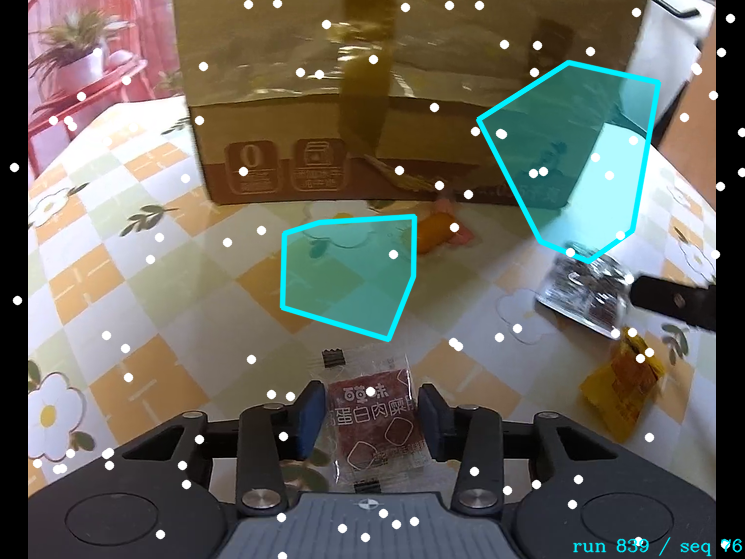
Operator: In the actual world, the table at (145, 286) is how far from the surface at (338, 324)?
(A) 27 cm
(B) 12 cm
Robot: (B)
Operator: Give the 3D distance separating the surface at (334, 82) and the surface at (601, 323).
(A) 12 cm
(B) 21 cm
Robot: (B)
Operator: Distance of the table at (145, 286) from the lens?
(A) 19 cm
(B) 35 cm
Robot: (A)
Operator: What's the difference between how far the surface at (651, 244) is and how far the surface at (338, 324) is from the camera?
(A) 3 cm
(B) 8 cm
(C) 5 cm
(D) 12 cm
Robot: (B)
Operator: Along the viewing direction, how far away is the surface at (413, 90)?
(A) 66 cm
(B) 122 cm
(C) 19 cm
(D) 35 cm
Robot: (C)
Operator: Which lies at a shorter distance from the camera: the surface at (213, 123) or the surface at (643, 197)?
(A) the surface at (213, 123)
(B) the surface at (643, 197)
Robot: (A)
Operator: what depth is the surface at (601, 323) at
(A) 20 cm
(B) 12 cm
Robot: (A)
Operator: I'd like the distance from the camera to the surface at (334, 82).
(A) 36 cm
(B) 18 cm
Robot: (B)
